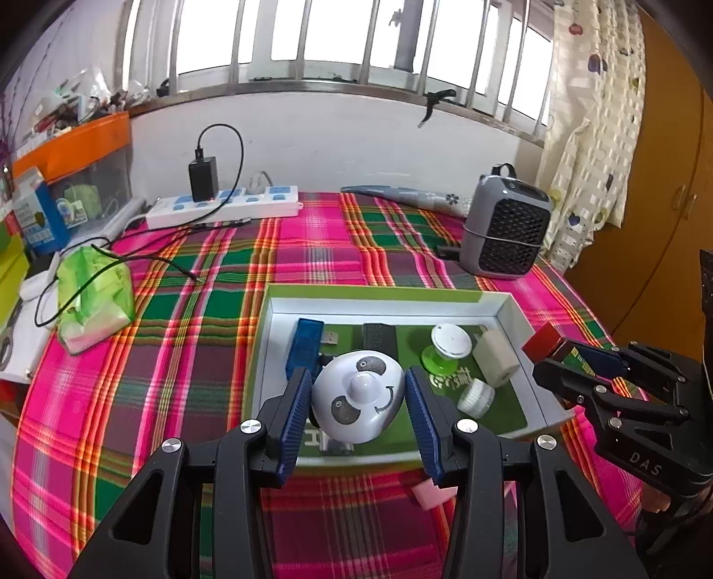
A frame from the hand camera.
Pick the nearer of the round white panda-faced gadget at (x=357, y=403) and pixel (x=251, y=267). The round white panda-faced gadget at (x=357, y=403).
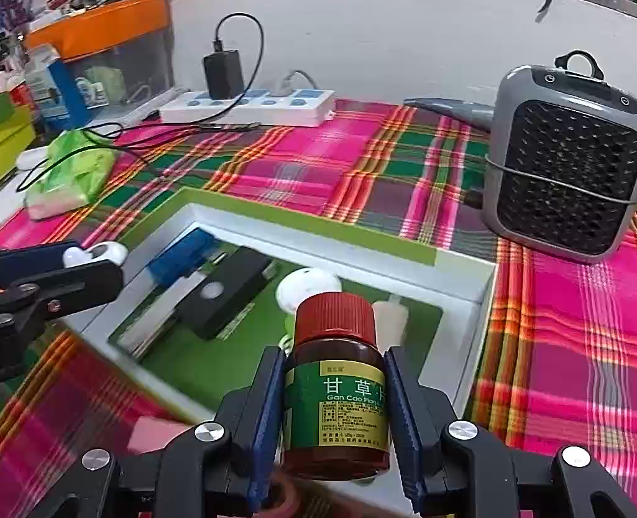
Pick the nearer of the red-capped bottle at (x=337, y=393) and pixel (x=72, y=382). The red-capped bottle at (x=337, y=393).
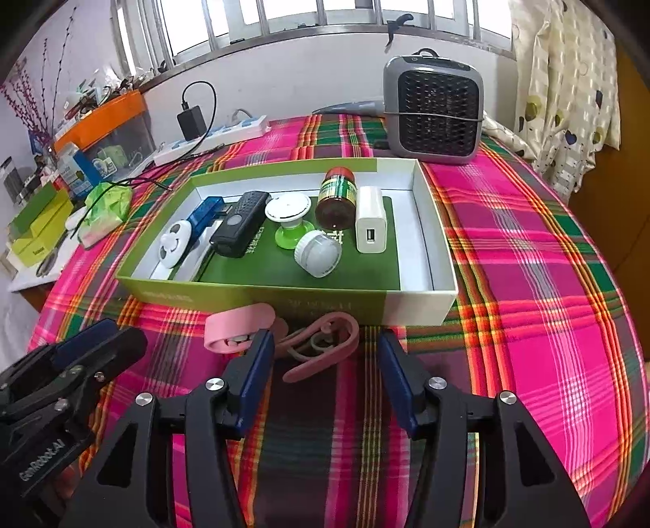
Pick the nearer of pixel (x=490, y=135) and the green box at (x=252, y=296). The green box at (x=252, y=296).
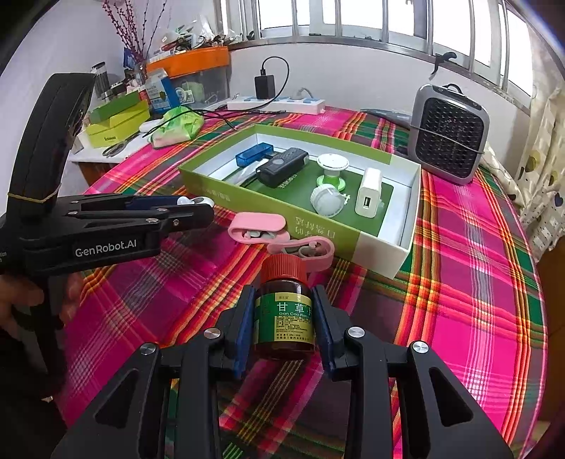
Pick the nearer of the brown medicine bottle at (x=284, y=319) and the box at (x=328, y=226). The brown medicine bottle.
